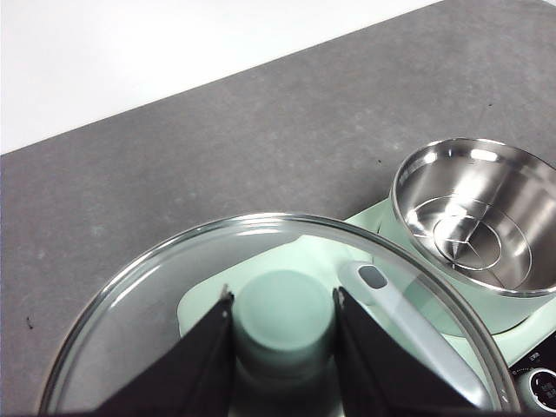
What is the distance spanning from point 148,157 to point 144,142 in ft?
0.104

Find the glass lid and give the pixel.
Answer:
(130,295)

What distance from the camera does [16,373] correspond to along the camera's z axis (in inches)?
14.67

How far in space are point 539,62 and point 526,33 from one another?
3.83 inches

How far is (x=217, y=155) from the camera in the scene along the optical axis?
1.809 ft

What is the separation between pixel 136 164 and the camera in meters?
0.539

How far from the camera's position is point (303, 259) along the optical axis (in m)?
0.186

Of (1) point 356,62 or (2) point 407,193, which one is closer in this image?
(2) point 407,193

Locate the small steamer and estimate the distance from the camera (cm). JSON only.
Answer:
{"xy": [477, 217], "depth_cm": 37.4}

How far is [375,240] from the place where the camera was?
0.185 m

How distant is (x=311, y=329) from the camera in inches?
4.06

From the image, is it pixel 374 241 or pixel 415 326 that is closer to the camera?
pixel 415 326

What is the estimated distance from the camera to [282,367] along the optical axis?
10.2 centimetres

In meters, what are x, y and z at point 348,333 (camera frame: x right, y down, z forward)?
(0.015, 0.030, 0.094)

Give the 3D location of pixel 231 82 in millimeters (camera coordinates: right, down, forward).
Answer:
(-88, -210, 654)

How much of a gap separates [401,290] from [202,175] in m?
0.398

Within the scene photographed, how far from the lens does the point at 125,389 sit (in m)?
0.075

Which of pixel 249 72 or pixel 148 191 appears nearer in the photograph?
pixel 148 191

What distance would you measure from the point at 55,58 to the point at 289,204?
34.3 centimetres
